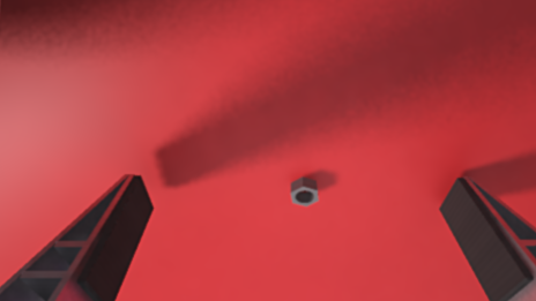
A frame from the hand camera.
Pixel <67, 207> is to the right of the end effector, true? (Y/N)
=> N
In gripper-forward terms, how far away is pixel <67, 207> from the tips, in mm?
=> 7 millimeters
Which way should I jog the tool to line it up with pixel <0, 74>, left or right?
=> left
